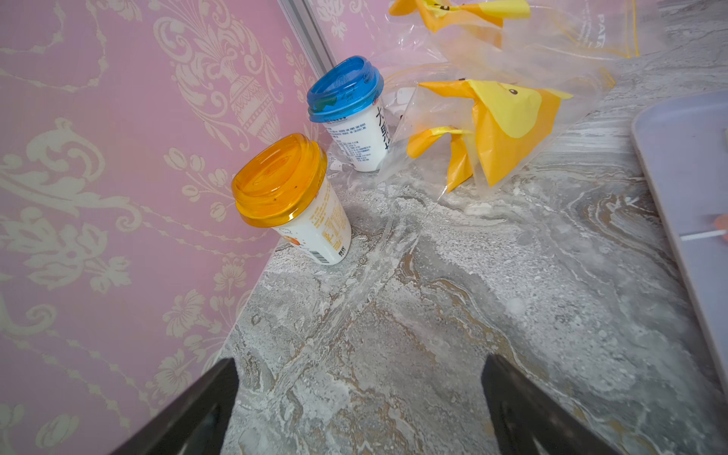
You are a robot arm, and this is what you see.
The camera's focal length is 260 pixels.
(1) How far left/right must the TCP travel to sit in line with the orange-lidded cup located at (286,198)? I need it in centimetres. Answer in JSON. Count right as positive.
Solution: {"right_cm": -5.9}
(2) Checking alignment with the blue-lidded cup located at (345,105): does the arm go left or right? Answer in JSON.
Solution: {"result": "left"}
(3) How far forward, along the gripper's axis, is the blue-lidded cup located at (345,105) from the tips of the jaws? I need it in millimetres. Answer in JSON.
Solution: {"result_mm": 240}
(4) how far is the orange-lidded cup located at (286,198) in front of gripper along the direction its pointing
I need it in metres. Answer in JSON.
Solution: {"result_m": 0.128}
